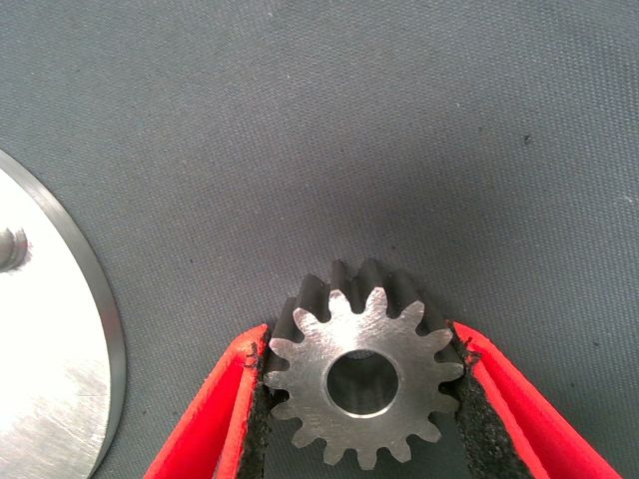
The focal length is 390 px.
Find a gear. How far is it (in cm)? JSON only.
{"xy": [362, 378], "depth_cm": 9.0}
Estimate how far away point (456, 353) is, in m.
0.082
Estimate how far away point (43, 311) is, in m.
0.099
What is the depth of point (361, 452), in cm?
8.2
